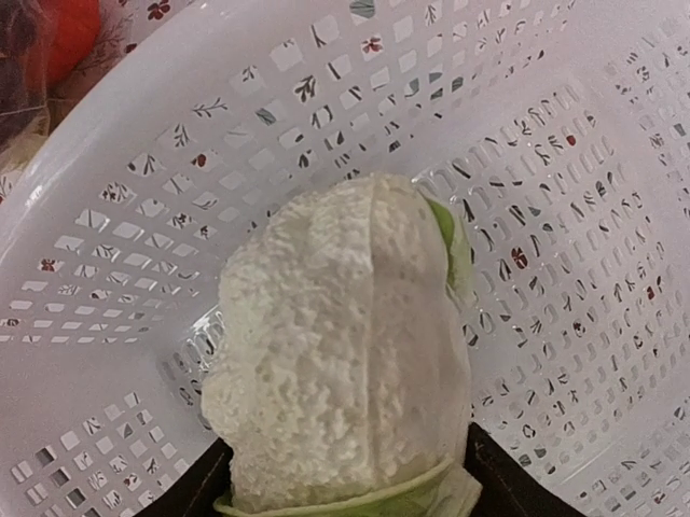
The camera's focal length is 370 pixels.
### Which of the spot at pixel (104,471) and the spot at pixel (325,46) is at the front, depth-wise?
spot at pixel (325,46)

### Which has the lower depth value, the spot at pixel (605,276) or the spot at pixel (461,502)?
spot at pixel (461,502)

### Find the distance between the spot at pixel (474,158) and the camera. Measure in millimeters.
156

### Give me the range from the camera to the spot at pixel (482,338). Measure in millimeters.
158

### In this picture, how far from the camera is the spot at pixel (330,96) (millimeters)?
94

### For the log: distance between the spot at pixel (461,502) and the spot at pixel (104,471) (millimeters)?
144

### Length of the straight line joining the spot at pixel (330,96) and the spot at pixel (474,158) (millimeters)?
89

